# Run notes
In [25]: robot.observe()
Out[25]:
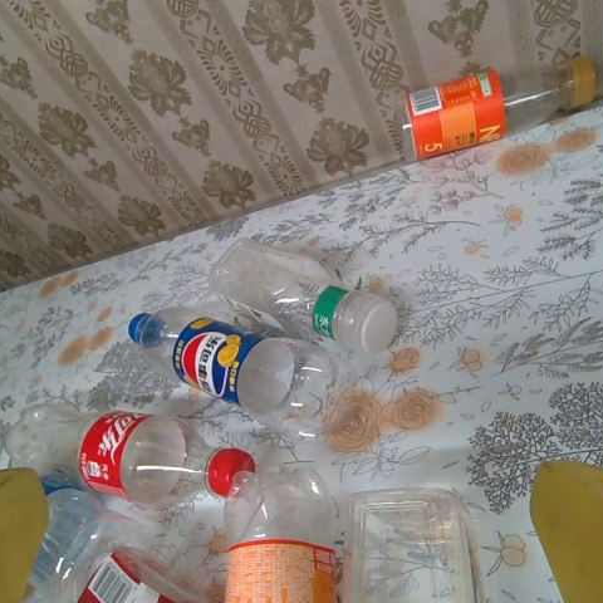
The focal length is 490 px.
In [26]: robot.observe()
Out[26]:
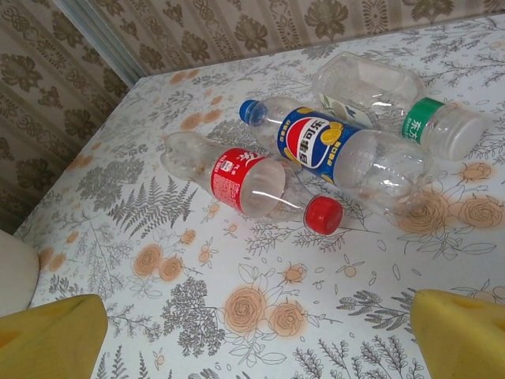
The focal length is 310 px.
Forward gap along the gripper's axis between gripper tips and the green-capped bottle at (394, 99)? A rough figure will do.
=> 208 mm
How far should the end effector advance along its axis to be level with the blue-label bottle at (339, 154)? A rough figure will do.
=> 172 mm
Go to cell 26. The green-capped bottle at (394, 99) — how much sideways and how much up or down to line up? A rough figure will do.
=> right: 124 mm, up: 29 mm
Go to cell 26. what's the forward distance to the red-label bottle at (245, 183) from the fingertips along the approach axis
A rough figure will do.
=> 184 mm
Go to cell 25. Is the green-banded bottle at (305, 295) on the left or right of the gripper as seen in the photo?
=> right
